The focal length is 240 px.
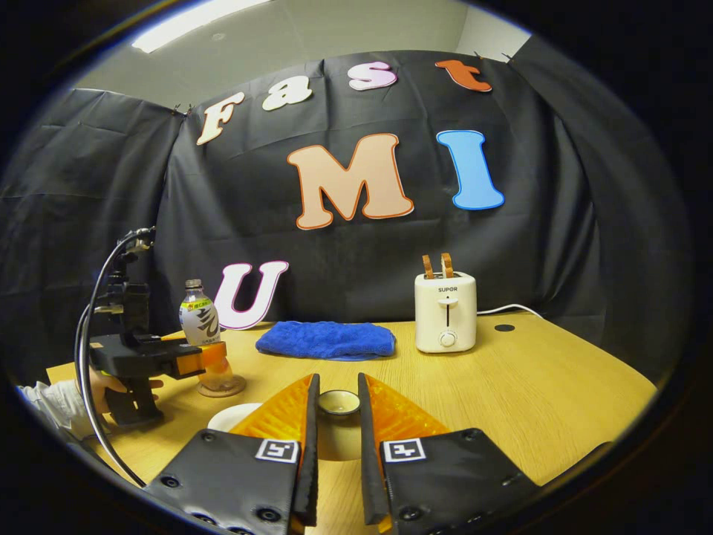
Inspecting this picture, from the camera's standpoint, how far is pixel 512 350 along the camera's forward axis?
1.289 feet

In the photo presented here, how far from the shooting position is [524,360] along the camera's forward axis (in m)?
0.34

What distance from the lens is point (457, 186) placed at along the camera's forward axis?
657mm

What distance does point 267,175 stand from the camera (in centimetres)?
80.1

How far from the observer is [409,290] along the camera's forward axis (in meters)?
0.73

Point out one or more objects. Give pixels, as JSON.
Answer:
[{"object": "lid", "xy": [339, 403]}]

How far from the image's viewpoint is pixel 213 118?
0.90 meters

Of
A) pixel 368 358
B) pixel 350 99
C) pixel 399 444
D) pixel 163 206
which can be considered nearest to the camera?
pixel 399 444

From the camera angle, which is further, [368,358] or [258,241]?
[258,241]

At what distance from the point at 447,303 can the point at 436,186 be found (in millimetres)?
451

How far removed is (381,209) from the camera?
72.3cm

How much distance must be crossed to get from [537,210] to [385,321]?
65.9 cm

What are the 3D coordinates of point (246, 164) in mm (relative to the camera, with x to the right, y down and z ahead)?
(-441, -486, 821)

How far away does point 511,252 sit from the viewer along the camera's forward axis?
2.017 ft

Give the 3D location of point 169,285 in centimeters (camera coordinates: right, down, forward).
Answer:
(-92.3, 9.6, 91.5)

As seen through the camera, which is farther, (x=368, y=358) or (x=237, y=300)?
(x=237, y=300)

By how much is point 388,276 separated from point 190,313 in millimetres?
590

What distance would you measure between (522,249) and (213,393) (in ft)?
2.85
